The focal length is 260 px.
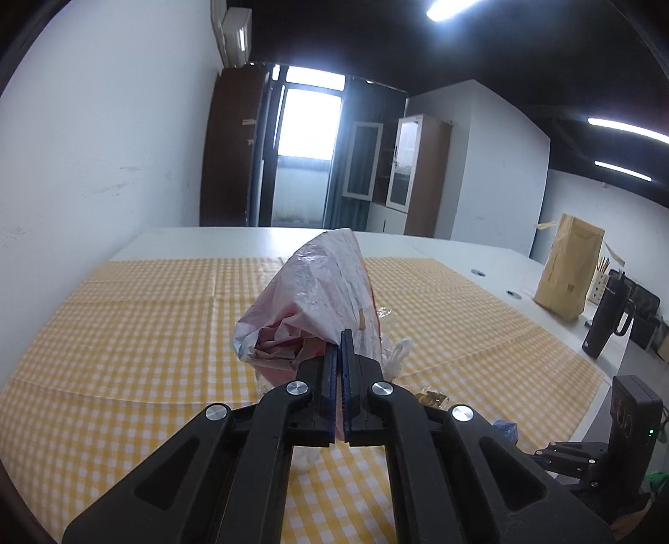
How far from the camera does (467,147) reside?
2085 mm

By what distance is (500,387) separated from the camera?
1.103ft

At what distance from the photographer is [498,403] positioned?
30.3 cm

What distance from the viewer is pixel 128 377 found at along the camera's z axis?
0.245 m

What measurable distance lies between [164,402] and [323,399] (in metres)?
0.281

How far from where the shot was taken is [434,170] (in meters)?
2.376

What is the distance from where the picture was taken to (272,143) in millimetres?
2965

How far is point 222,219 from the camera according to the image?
218.6cm

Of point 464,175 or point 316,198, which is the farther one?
point 316,198

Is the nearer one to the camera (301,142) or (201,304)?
(201,304)

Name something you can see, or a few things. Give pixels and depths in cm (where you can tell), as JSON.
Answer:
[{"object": "yellow checked tablecloth", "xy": [126, 335], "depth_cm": 31.5}, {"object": "brown paper bag", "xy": [569, 272]}, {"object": "crumpled white paper bag", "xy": [318, 289], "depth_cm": 13.6}, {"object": "black tumbler", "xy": [606, 322]}]

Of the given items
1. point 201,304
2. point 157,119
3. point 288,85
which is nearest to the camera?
point 201,304

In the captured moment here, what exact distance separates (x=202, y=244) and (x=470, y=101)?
2.747m

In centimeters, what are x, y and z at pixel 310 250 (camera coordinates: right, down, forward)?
(-1.7, -1.7, 15.9)

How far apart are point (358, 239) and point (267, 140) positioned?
2.647m

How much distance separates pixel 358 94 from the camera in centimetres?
281.2

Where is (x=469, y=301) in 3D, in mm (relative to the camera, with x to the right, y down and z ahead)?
(365, 66, 642)

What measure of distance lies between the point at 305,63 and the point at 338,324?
3629 mm
